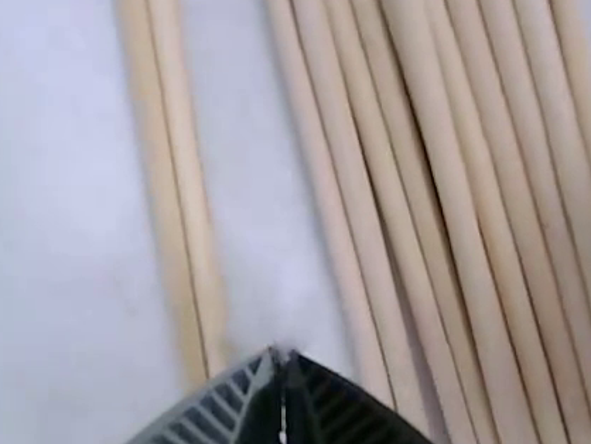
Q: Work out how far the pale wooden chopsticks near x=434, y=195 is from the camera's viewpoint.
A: 132 mm.
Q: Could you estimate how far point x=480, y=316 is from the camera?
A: 133 mm.
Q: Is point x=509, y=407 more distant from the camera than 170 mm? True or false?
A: False.
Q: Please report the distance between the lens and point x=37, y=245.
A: 145 mm.
